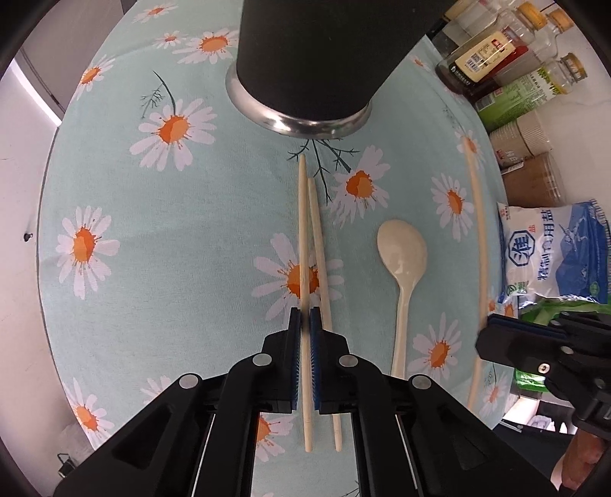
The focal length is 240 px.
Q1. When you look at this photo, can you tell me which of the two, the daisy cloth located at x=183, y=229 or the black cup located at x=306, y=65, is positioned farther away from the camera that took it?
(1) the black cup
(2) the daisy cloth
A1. 2

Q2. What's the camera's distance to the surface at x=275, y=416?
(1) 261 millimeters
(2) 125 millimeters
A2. 2

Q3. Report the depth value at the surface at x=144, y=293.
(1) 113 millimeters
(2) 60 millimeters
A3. 1

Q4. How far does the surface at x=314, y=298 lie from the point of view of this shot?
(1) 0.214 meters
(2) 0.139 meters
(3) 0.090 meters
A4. 2

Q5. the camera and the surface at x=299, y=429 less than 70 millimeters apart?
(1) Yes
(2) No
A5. 2

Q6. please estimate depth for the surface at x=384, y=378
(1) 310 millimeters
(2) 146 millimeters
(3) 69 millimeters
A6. 3

